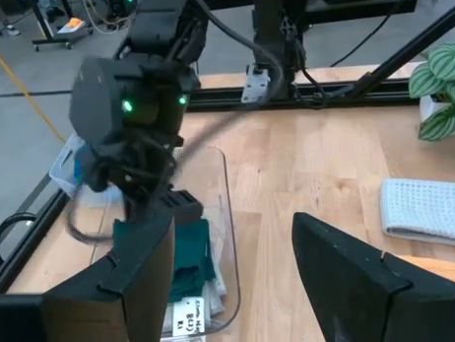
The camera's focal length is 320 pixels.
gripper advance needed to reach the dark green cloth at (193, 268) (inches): 8
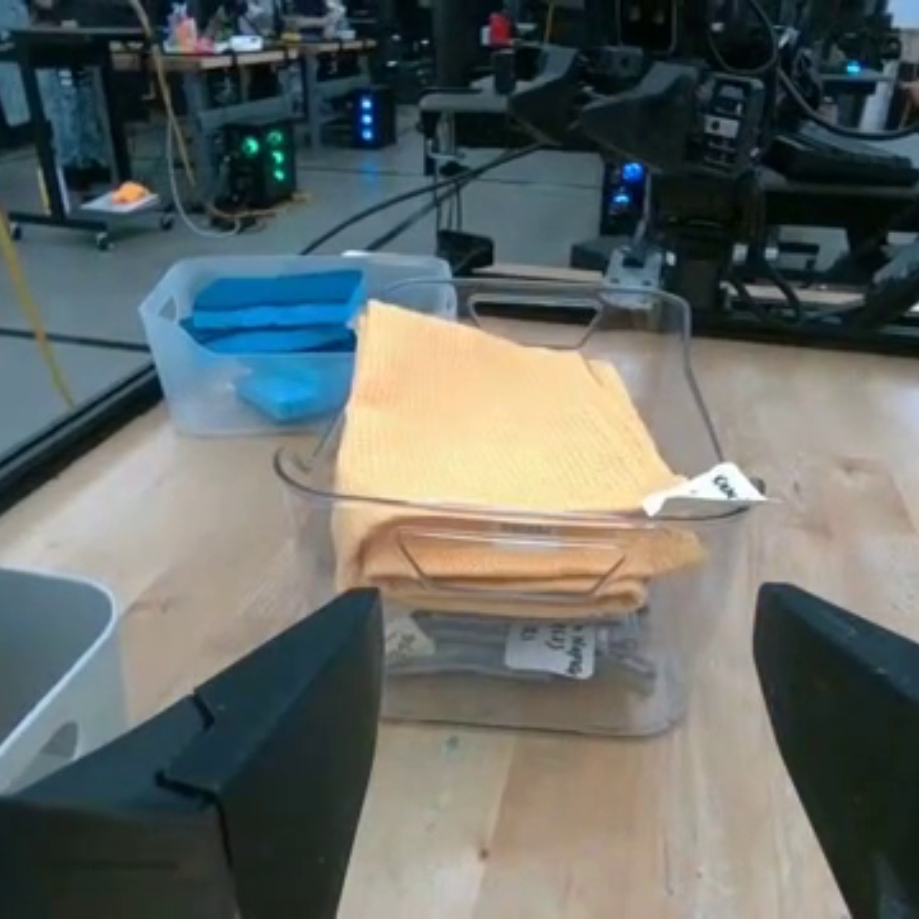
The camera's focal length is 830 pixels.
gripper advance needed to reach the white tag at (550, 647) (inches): 6
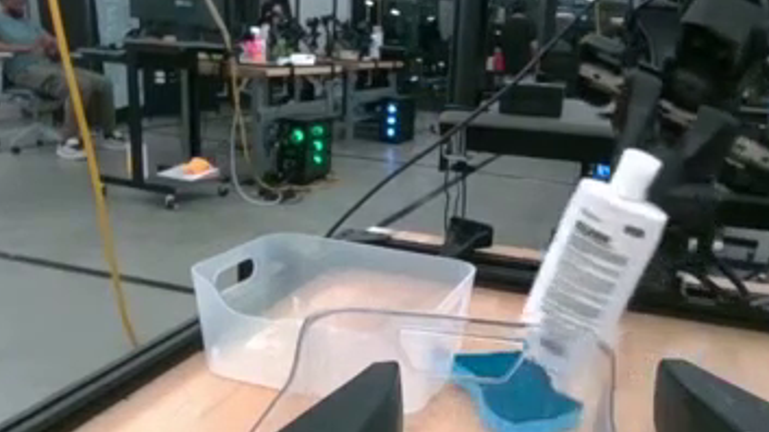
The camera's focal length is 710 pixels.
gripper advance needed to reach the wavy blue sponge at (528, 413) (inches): 13
